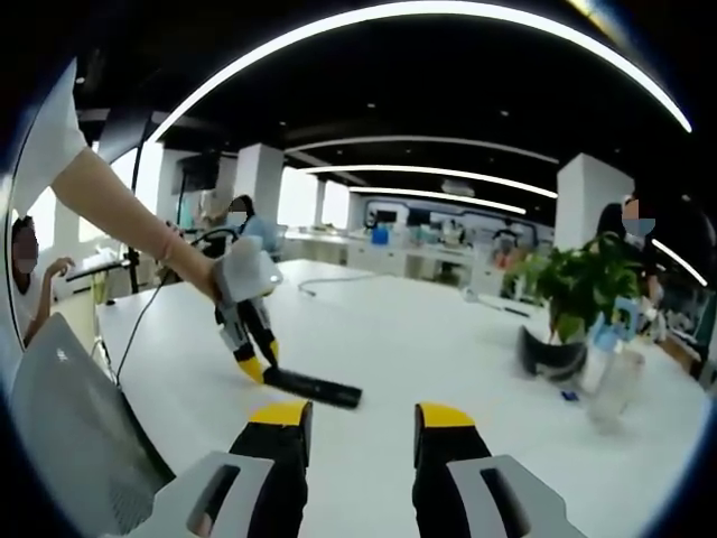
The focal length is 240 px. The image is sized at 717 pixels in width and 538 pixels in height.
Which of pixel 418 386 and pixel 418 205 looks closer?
pixel 418 386

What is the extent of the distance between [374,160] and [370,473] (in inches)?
182.41

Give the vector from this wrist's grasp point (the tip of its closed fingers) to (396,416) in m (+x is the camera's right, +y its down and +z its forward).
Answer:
(0.037, 0.117, 0.159)

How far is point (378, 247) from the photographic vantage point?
2.829 meters

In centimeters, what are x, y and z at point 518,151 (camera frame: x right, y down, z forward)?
(214.0, -186.4, 227.6)

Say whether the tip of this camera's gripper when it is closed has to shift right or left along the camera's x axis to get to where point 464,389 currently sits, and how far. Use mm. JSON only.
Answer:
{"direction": "right", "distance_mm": 164}

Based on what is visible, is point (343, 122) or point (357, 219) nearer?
point (343, 122)

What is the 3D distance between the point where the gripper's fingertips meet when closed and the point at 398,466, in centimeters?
16.1

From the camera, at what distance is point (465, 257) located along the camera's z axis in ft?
8.644

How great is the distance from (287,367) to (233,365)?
9.4 centimetres

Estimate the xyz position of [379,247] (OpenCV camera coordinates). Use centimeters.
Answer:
(22.9, -50.7, 283.0)

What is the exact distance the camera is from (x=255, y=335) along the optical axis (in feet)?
1.101

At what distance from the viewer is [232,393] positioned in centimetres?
27.8

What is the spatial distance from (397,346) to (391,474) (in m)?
0.306

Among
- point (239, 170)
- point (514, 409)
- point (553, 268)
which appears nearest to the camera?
point (514, 409)

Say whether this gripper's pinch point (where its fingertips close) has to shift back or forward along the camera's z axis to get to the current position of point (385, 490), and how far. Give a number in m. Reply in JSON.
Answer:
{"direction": "forward", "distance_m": 0.045}

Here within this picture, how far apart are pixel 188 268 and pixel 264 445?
285 millimetres

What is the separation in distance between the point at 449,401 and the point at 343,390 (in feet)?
0.540

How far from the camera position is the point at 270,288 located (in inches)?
11.08

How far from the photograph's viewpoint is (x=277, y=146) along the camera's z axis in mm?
3326

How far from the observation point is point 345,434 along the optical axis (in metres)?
0.248

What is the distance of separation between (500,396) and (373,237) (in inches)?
125.73

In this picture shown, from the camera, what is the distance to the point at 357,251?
2916mm

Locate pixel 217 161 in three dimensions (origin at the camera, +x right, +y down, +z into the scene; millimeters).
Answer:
(-1089, -974, 1379)

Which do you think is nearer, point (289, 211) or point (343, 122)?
point (343, 122)

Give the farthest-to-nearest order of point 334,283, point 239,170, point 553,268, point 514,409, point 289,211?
1. point 289,211
2. point 239,170
3. point 334,283
4. point 553,268
5. point 514,409

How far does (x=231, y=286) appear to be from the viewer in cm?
26.0
